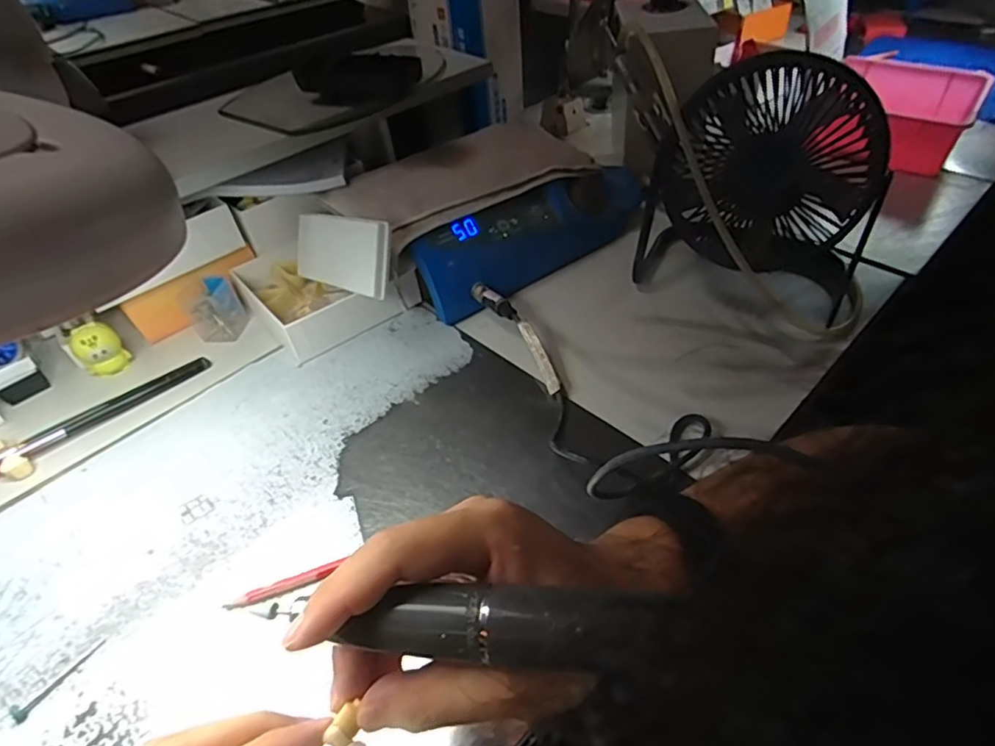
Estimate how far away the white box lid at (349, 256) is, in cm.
49.4
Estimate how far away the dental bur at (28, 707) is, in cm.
31.8
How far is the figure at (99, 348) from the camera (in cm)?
48.4
